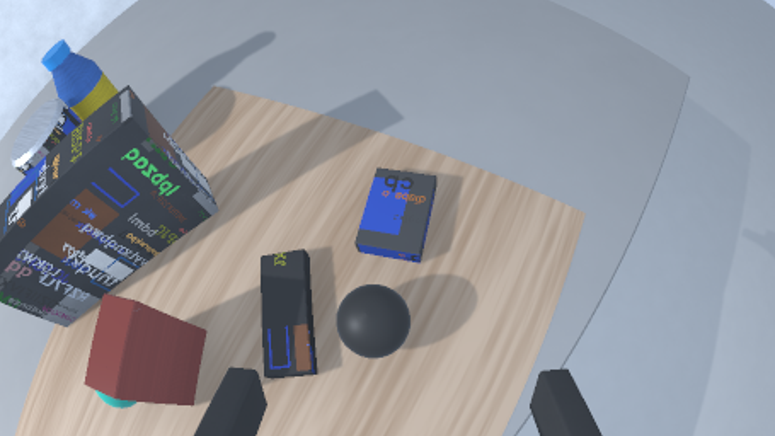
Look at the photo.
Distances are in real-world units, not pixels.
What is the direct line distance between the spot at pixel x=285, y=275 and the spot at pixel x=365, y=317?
0.074 metres
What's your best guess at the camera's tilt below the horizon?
62°
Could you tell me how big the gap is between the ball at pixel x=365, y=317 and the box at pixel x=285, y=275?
0.021 metres
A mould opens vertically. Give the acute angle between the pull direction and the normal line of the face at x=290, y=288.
0°
